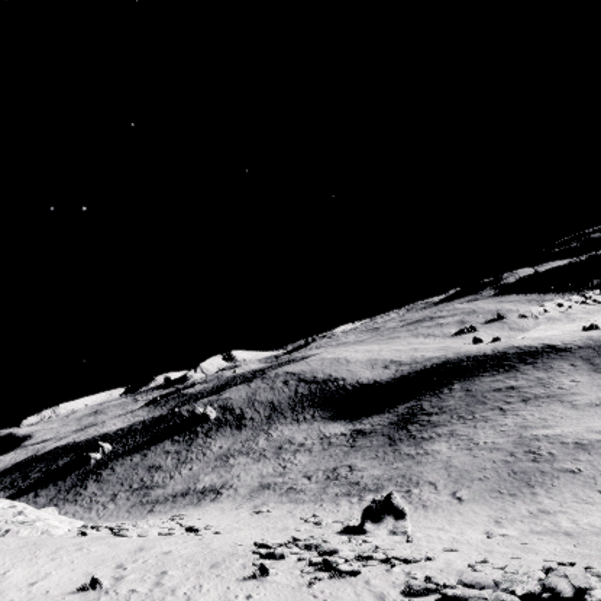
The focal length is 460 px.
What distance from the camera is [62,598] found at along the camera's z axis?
62.9 ft

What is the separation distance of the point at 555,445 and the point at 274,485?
1373 inches

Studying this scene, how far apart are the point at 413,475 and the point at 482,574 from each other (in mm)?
26552

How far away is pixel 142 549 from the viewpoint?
26431mm

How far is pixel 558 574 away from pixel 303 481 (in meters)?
44.4

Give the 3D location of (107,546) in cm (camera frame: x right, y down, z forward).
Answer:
(-1055, 1392, 2765)

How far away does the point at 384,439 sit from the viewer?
61.5m

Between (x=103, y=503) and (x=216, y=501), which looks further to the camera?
(x=103, y=503)

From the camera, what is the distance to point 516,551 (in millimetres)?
21140

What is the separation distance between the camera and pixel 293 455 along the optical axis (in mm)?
71319

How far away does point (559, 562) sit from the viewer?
57.2 feet

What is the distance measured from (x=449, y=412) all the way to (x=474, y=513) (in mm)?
32531

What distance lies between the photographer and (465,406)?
6041 cm

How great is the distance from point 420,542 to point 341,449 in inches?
1630

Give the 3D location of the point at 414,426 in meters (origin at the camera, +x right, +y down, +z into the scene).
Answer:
(15.71, 17.17, 61.06)

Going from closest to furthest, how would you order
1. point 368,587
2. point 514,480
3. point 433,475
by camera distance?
point 368,587 < point 514,480 < point 433,475

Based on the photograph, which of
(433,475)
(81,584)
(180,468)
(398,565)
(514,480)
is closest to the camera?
(398,565)

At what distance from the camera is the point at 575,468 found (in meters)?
30.9

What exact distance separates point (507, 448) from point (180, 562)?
29263 millimetres

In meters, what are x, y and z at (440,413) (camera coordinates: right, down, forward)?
(19.56, 15.72, 61.79)

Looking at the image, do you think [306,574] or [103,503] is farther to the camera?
[103,503]

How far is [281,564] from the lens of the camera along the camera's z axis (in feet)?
69.4
